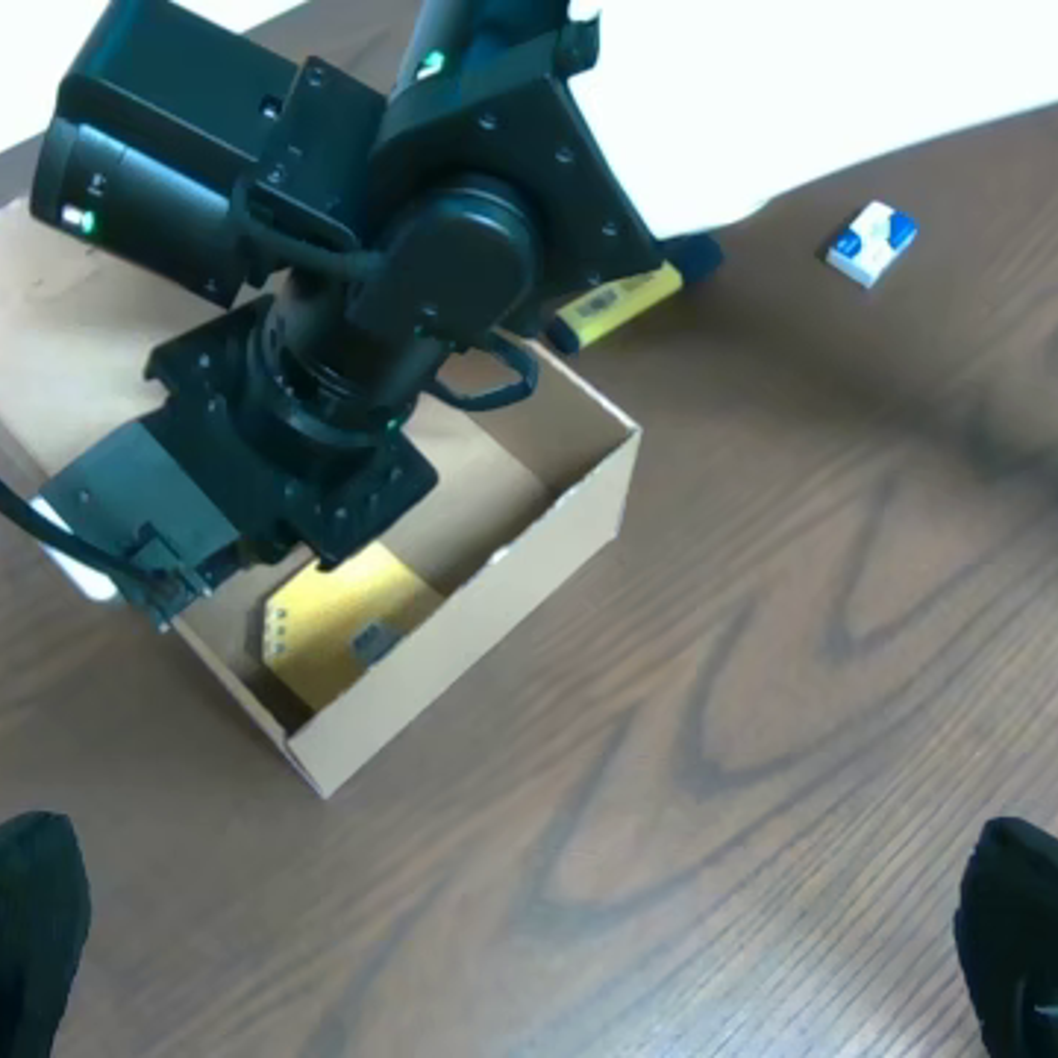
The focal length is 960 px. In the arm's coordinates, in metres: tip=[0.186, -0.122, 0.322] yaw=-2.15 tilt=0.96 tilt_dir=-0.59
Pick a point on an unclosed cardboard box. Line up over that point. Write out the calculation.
Unclosed cardboard box: at (33, 321)
Going straight down, the gripper lands at: (496, 1007)
Gap right in the picture ≈ -0.220 m
Gap up in the picture ≈ 0.280 m
Picture right, in the arm's axes = (cos(yaw), sin(yaw)) = (cos(-2.15), sin(-2.15)) = (-0.547, -0.837)
Picture up, in the arm's axes = (-sin(yaw), cos(yaw)) = (0.837, -0.547)
Move = gap right × picture right + gap up × picture up = -0.220 × (-0.547, -0.837) + 0.280 × (0.837, -0.547) = (0.355, 0.031) m
New position = tip + move = (0.186, -0.122) + (0.355, 0.031) = (0.541, -0.091) m
Length of the move = √(0.355² + 0.031²) = 0.356 m
Lined up to begin with (within 0.02 m)? 0.356 ≥ 0.02, so no
